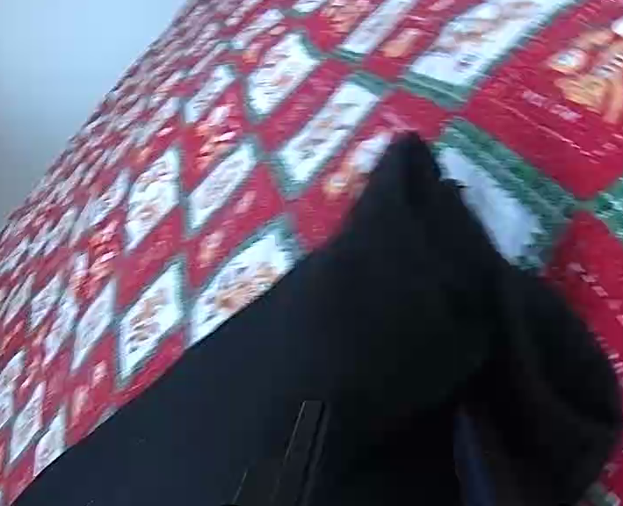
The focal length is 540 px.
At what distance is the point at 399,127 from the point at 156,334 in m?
0.22

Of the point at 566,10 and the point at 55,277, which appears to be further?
the point at 55,277

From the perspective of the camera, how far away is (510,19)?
0.23 meters

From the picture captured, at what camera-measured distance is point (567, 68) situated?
0.17 metres

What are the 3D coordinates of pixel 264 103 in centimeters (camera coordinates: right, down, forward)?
(-5.0, -15.0, 52.8)

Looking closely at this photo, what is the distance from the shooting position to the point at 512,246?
0.494 feet

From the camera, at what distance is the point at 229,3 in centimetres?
97.8

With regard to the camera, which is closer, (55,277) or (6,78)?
(55,277)

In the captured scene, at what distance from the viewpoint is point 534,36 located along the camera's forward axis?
0.20 metres

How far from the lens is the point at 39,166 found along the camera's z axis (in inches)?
94.09

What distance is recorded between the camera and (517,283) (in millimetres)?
130

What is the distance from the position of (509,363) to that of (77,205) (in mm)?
907

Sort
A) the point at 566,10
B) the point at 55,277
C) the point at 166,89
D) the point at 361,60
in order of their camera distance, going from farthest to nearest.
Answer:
the point at 166,89, the point at 55,277, the point at 361,60, the point at 566,10

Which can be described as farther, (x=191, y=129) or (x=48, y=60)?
(x=48, y=60)

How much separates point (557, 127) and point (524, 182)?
2.2 cm

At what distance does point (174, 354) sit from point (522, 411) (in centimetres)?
26.5

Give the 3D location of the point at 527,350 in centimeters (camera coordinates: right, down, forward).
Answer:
(5.0, 2.3, 11.7)

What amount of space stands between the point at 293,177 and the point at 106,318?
24.7cm

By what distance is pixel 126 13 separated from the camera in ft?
7.12

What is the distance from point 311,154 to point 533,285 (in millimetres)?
240

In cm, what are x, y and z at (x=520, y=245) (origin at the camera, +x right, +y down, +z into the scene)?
(6.0, -0.2, 14.7)

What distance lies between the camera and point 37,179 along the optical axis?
7.930ft

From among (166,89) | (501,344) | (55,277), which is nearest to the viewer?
(501,344)
